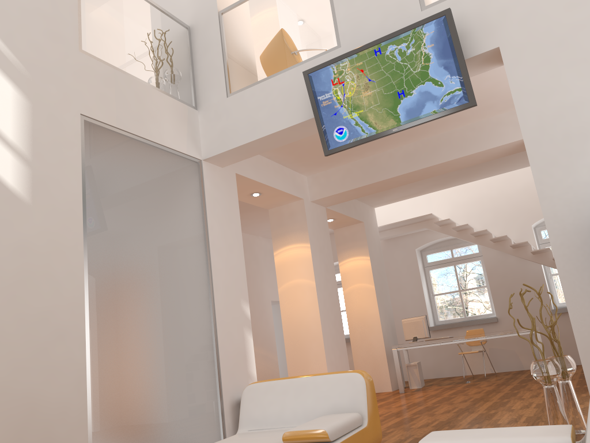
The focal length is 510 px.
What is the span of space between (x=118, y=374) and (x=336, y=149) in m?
2.66

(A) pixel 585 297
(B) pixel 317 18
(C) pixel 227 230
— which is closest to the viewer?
(A) pixel 585 297

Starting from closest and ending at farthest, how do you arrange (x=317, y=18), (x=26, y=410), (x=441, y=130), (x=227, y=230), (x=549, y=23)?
(x=26, y=410), (x=549, y=23), (x=317, y=18), (x=227, y=230), (x=441, y=130)

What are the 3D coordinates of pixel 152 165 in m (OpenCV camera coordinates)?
(-1.38, -0.55, 4.96)

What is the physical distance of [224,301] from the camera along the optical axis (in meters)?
5.38

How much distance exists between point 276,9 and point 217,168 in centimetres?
183

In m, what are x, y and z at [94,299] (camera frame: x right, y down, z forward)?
(-1.58, 0.61, 4.02)

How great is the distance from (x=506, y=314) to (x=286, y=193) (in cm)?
532

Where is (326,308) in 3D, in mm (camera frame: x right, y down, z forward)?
(459, 1253, 7337)

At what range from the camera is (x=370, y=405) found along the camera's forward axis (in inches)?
123

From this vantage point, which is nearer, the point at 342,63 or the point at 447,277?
the point at 342,63

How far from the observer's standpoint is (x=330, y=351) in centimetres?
712

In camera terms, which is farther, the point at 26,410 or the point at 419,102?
the point at 419,102

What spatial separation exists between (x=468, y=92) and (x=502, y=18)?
26.7 inches

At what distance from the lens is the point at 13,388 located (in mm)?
3308

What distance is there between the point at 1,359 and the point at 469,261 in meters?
9.08

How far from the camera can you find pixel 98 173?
436 cm

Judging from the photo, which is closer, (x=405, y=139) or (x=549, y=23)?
(x=549, y=23)

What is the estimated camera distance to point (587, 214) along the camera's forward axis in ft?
11.9

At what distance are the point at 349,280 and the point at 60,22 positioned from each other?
6.47m

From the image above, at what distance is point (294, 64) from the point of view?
17.1ft

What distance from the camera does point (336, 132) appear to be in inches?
184

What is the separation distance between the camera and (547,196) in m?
3.79
